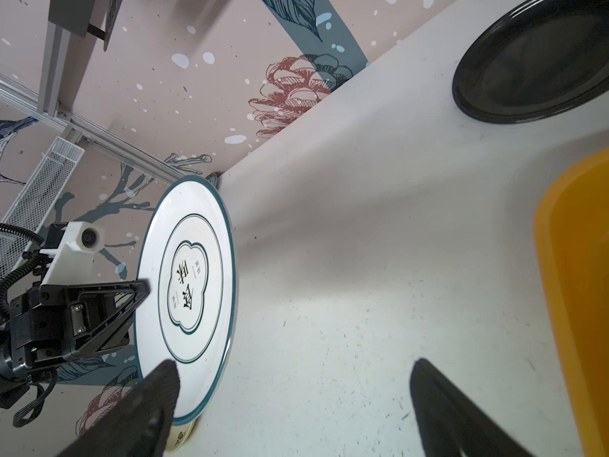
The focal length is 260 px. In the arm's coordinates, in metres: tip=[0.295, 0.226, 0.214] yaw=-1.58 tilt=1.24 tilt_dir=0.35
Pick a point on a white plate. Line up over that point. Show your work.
White plate: pixel (185, 315)
Where the gripper would land: (463, 395)
Gap right in the picture ≈ -0.135 m
Gap up in the picture ≈ 0.052 m
Picture right, in the arm's axes = (cos(yaw), sin(yaw)) = (cos(-1.58), sin(-1.58)) = (-0.009, -1.000)
Picture up, in the arm's axes = (-sin(yaw), cos(yaw)) = (1.000, -0.009)
Move = gap right × picture right + gap up × picture up = -0.135 × (-0.009, -1.000) + 0.052 × (1.000, -0.009) = (0.053, 0.135) m
Target = tip + move = (0.295, 0.226) + (0.053, 0.135) = (0.348, 0.361) m
Distance to move = √(0.053² + 0.135²) = 0.145 m
Lined up to begin with (within 0.02 m)? 0.145 ≥ 0.02, so no
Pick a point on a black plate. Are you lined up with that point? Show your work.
Black plate: pixel (561, 50)
Where the gripper would land: (463, 395)
Gap right in the picture ≈ 0.184 m
Gap up in the picture ≈ 0.259 m
Picture right, in the arm's axes = (cos(yaw), sin(yaw)) = (cos(-1.58), sin(-1.58)) = (-0.009, -1.000)
Picture up, in the arm's axes = (-sin(yaw), cos(yaw)) = (1.000, -0.009)
Move = gap right × picture right + gap up × picture up = 0.184 × (-0.009, -1.000) + 0.259 × (1.000, -0.009) = (0.257, -0.186) m
Target = tip + move = (0.295, 0.226) + (0.257, -0.186) = (0.552, 0.040) m
Distance to move = √(0.257² + (-0.186)²) = 0.317 m
Lined up (within 0.02 m)? 0.317 ≥ 0.02, so no
